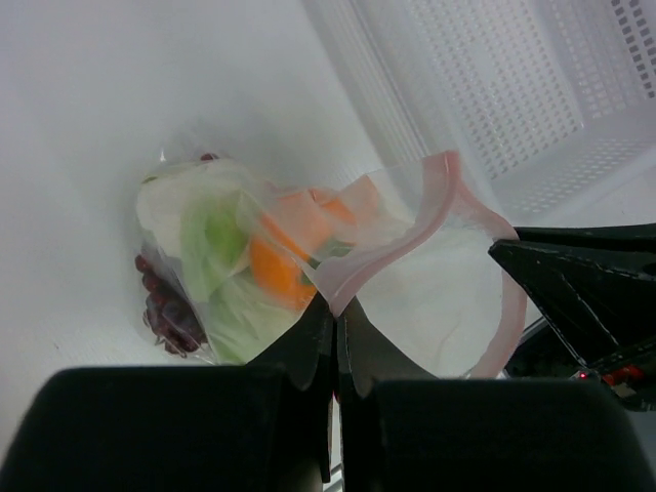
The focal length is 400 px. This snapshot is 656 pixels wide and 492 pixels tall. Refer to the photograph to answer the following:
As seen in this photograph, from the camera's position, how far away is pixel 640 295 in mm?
182

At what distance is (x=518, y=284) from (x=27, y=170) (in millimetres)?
433

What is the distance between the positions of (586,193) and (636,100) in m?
0.158

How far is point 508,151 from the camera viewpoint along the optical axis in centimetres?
47.7

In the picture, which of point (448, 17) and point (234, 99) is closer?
point (234, 99)

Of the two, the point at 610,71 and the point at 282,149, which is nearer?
the point at 282,149

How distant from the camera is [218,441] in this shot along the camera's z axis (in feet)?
0.100

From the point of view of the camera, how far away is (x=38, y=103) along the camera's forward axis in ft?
1.229

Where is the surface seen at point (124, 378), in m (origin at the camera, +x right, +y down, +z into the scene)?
(-0.018, 0.011, 0.034)

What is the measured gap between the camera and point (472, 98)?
1.523 ft

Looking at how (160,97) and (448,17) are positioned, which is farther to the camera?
(448,17)

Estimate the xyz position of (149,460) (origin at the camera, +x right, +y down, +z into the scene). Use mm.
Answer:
(-14, 16, 30)

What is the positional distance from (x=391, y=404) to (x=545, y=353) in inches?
21.14

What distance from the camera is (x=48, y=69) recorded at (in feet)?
1.232

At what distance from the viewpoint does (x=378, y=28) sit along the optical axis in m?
0.440

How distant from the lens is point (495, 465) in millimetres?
29

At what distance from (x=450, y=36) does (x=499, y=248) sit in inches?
13.18
